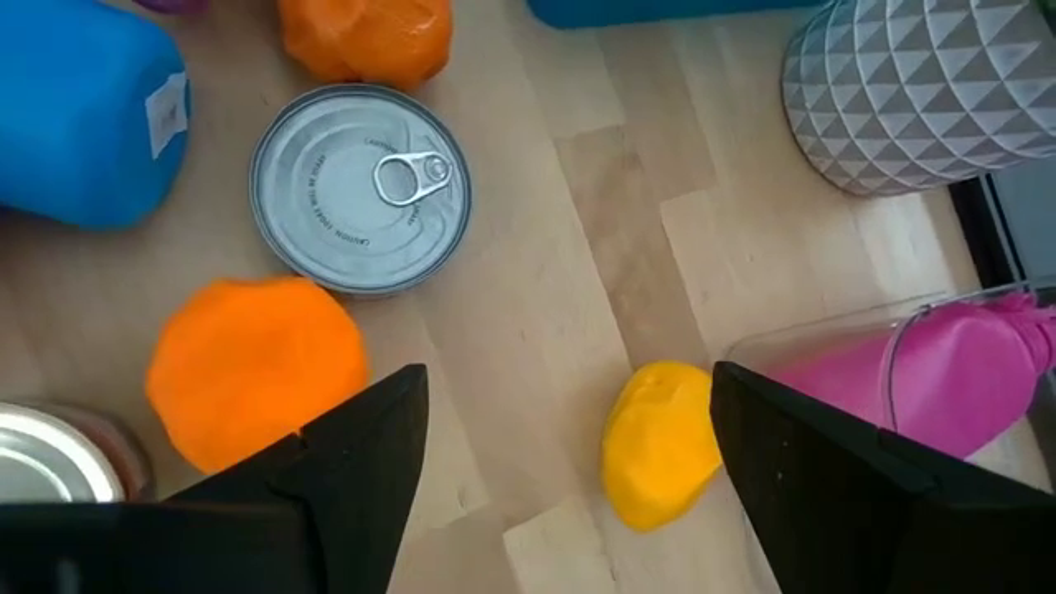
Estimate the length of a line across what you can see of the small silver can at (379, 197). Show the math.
True span ≈ 8.5 cm
Opposite edges: (261, 139), (460, 238)
Span in pixels = √((460 - 261)² + (238 - 139)²) = 222 px
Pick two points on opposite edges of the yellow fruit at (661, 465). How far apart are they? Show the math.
True span ≈ 7.3 cm
Opposite edges: (661, 362), (661, 525)
Span in pixels = 525 - 362 = 163 px
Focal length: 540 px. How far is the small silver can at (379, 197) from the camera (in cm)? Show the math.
Depth = focal length × true span / span in pixels = 540 × 8.5 / 222 = 20.7 cm
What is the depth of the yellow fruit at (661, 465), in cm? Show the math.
Depth = focal length × true span / span in pixels = 540 × 7.3 / 163 = 24.2 cm
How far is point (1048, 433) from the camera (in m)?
0.393
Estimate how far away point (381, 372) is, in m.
0.242
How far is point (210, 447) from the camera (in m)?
0.169
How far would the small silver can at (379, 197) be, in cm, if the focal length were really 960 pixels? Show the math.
Depth = focal length × true span / span in pixels = 960 × 8.5 / 222 = 36.8 cm
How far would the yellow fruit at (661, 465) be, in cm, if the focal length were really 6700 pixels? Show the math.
Depth = focal length × true span / span in pixels = 6700 × 7.3 / 163 = 300.1 cm
